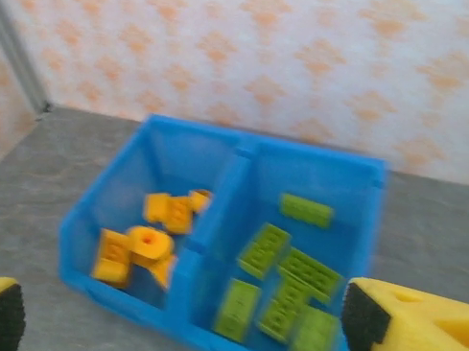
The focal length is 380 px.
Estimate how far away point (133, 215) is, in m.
0.52
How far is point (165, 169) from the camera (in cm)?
57.1
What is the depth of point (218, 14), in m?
0.51
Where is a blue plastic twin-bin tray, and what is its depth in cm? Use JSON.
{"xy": [172, 155], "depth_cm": 55.2}
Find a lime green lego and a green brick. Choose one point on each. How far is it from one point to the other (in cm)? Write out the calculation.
Lime green lego: pixel (238, 307), depth ≈ 41.2 cm
Green brick: pixel (259, 254), depth ≈ 44.3 cm
Offset in the image plane ≈ 5.8 cm
Depth offset = 44.3 - 41.2 = 3.1 cm
Total distance = √(offset in the image plane² + depth offset²) = √(5.8² + 3.1²) = 6.6 cm
